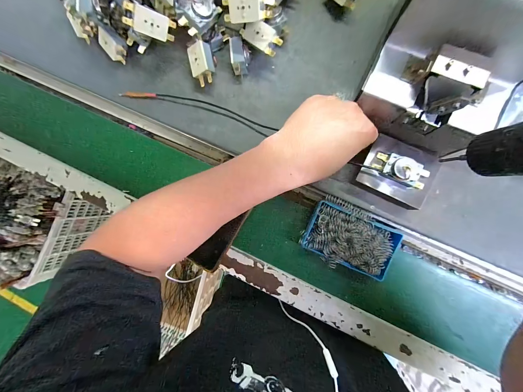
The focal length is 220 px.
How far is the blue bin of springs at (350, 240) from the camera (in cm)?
30.4
